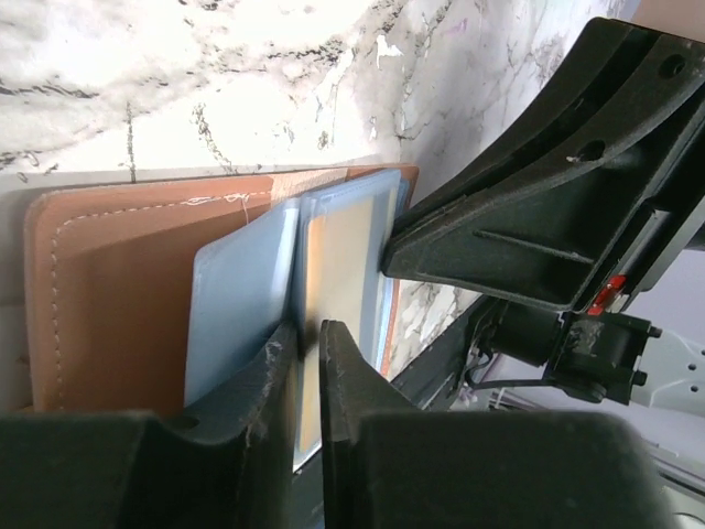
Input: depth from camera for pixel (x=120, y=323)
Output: That's 9.5 cm.
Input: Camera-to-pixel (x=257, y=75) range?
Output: It's about 11.0 cm away.
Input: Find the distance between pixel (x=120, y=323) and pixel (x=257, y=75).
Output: Straight line: 6.3 cm.
